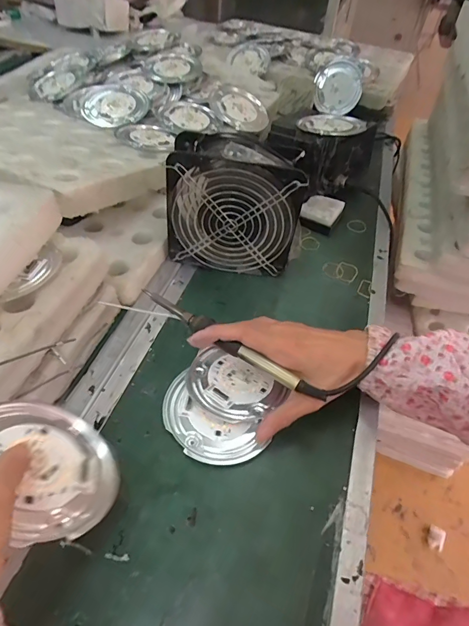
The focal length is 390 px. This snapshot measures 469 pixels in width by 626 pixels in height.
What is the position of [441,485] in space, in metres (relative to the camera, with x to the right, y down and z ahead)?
(0.638, 0.530, 1.196)

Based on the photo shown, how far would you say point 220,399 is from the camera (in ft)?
1.187

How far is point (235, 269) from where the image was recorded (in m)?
0.499

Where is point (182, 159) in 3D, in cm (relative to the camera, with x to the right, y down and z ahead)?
(-5.4, -15.9, 40.2)

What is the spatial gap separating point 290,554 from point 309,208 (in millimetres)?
452

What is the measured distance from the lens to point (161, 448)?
1.120 feet

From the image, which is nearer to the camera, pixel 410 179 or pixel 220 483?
pixel 220 483

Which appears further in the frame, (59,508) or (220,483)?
(220,483)

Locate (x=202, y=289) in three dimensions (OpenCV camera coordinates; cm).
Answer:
(-4.0, -3.0, 48.4)

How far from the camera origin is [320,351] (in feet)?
1.148

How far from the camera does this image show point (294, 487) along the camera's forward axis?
326 millimetres

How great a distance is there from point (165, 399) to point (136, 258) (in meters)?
0.185

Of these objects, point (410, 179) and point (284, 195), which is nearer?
point (284, 195)

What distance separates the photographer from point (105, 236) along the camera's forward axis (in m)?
0.502

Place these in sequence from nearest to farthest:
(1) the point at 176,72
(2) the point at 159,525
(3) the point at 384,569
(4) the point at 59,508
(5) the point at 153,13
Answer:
(4) the point at 59,508
(2) the point at 159,525
(1) the point at 176,72
(3) the point at 384,569
(5) the point at 153,13

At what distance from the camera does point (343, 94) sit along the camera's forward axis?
2.902 ft

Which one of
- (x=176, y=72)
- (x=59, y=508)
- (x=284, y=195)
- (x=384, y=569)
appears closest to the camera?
(x=59, y=508)

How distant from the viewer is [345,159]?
0.620 m

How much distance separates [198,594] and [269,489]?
0.090 meters

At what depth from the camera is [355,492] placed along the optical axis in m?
0.325

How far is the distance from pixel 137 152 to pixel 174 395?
1.145 feet

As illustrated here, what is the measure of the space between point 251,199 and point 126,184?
6.40 inches

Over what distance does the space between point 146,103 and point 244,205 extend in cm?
35.6
